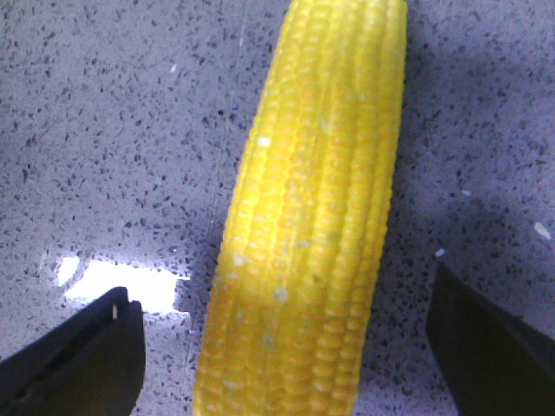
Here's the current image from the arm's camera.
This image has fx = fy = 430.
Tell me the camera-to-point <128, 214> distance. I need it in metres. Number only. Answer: 0.170
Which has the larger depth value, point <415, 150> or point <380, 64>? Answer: point <415, 150>
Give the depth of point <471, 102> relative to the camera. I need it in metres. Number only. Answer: 0.166
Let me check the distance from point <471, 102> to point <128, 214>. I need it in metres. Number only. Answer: 0.141
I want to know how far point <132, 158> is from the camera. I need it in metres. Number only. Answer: 0.171
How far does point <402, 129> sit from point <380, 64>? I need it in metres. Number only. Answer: 0.041
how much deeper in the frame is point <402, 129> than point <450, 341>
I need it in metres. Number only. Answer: 0.062
